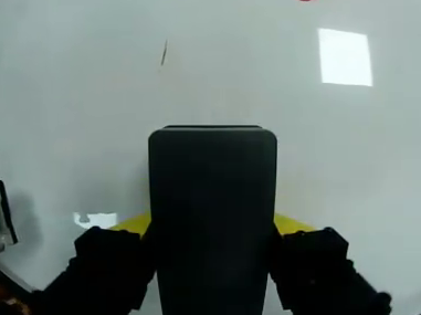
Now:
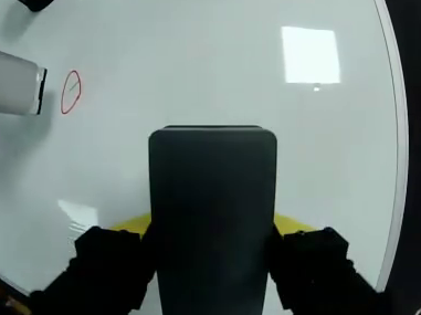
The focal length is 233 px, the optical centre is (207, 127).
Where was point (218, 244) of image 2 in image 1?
moved
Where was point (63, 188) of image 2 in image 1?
[307, 112]
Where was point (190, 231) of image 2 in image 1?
moved
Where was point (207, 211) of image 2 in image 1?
moved
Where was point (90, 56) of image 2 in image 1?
out of view
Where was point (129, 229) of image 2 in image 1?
on the gripper
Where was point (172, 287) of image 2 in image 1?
on the gripper
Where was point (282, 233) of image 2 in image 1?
on the gripper
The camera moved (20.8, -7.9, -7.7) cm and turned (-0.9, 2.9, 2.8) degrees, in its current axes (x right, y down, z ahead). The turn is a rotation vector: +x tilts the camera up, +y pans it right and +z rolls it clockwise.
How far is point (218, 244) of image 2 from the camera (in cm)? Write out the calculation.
In image 1: it moved, so can't triangulate
Depth by eye ≈ 8.7 cm
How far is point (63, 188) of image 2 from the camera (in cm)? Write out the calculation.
In image 1: (307, 112)
Lens distortion: too large to triangulate
Depth by eye ≈ 21.0 cm
